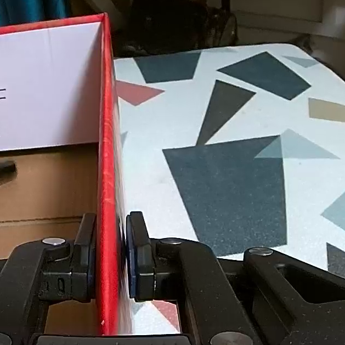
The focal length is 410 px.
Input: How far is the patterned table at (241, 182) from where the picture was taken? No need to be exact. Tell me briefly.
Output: About 13 in from the camera.
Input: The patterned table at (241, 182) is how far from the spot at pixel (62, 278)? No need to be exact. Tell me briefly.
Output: I'd say 10 in.
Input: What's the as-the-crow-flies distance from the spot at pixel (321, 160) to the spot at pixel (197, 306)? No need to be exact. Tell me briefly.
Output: My estimate is 13 in.
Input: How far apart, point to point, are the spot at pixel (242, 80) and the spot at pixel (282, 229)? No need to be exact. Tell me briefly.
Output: Best guess: 10 in.
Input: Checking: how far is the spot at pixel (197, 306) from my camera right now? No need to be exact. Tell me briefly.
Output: 3 in from the camera.
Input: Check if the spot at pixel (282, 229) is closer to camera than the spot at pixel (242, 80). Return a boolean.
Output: True
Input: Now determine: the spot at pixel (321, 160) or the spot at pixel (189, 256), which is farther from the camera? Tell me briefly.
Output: The spot at pixel (321, 160) is deeper.
